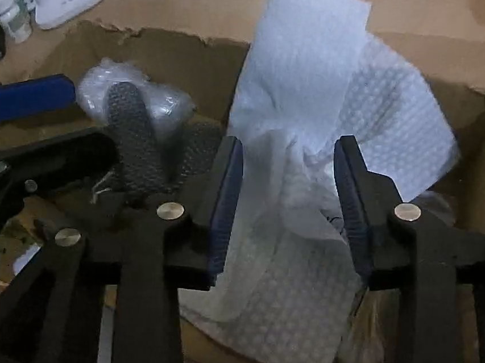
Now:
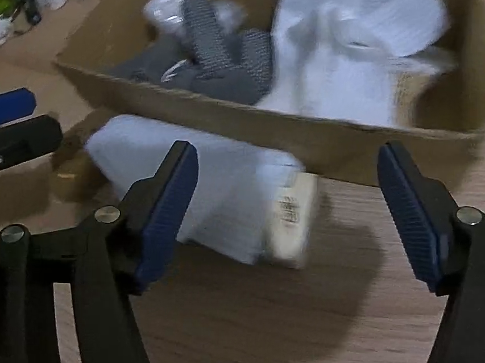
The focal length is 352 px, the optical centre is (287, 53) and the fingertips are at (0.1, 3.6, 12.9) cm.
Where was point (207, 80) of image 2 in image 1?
[133, 209]
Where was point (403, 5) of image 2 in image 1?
[398, 140]
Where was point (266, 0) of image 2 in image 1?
[223, 90]
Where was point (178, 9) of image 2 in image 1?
[104, 104]
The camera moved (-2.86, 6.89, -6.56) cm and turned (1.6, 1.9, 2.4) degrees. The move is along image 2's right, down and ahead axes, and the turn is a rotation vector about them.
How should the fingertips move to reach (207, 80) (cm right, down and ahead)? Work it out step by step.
Match in image 1: (133, 209)
Lens distortion: too large to triangulate
Depth by eye ≈ 21.2 cm
Right of the camera = (x - centre x) × depth / focal length = (207 - 287) × 21.2 / 352 = -4.8 cm
Down from the camera = (y - centre y) × depth / focal length = (80 - 53) × 21.2 / 352 = 1.6 cm
Offset = (right, down, depth) - fingertips = (-4.8, 1.6, 21.2) - (0.1, 3.6, 12.9) = (-4.9, -2.0, 8.3) cm
Is that point where the fingertips would close? no
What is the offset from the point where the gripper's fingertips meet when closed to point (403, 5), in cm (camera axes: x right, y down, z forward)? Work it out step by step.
Match in image 1: (398, 140)
Lens distortion: small
Without the rotation = (398, 140) rotated by (-1.6, -1.9, -2.4) degrees = (390, 145)
Shift in y = 145 - 5 = 140 px
Pixels from centre = 145 - 53 = 92 px
Depth = (focal length × move down - pixels from centre × move ahead) / shift = (352 × 6.89 - 92 × (-6.56)) / 140 = (2425.28 - (-603.52)) / 140 = 3028.8 / 140 = 21.6 cm
Right of the camera ≈ 7.5 cm
Down from the camera ≈ -3.0 cm
Offset = (right, down, depth) - fingertips = (7.5, -3.0, 21.6) - (0.1, 3.6, 12.9) = (7.4, -6.6, 8.7) cm
Is that point where the fingertips would close? no
